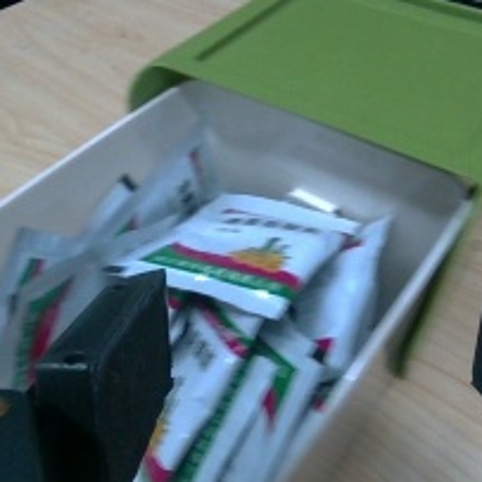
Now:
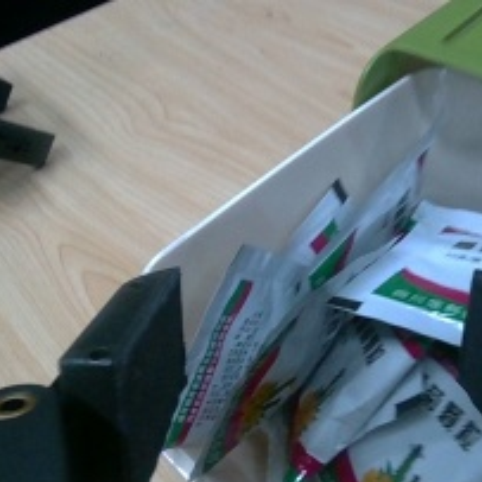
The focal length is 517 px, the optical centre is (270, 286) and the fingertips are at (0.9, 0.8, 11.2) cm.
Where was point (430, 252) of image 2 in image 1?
[205, 228]
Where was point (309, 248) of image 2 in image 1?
[103, 231]
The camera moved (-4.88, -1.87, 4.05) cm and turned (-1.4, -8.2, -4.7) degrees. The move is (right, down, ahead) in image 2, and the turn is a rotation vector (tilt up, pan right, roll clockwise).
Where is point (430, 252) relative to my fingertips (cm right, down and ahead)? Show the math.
Same point in image 1: (205, 228)
Lens distortion: small
With the camera's turn undone = (205, 228) rotated by (1.4, 8.2, 4.7) degrees = (285, 214)
Disparity in x = 285 - 430 = -145 px
Pixels from centre = 285 - 270 = 15 px
Depth = (focal length * move right - pixels from centre * move ahead) / disparity = (517 * (-4.88) - 15 * 4.05) / (-145) = (-2522.96 - 60.75) / (-145) = -2583.71 / (-145) = 17.8 cm
Right of the camera = (x - centre x) * depth / focal length = (430 - 270) * 17.8 / 517 = 5.5 cm
Down from the camera = (y - centre y) * depth / focal length = (252 - 286) * 17.8 / 517 = -1.2 cm
Offset = (right, down, depth) - fingertips = (5.5, -1.2, 17.8) - (0.9, 0.8, 11.2) = (4.6, -2.0, 6.6) cm
Between the fingers? no
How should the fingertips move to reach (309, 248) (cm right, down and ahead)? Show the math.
Same point in image 1: (103, 231)
Lens distortion: small
With the camera's turn undone = (103, 231) rotated by (1.4, 8.2, 4.7) degrees = (186, 210)
Disparity in x = 186 - 309 = -123 px
Pixels from centre = 186 - 270 = -84 px
Depth = (focal length * move right - pixels from centre * move ahead) / disparity = (517 * (-4.88) - (-84) * 4.05) / (-123) = (-2522.96 - (-340.2)) / (-123) = -2182.76 / (-123) = 17.7 cm
Right of the camera = (x - centre x) * depth / focal length = (309 - 270) * 17.7 / 517 = 1.3 cm
Down from the camera = (y - centre y) * depth / focal length = (248 - 286) * 17.7 / 517 = -1.3 cm
Offset = (right, down, depth) - fingertips = (1.3, -1.3, 17.7) - (0.9, 0.8, 11.2) = (0.4, -2.1, 6.5) cm
Between the fingers? no
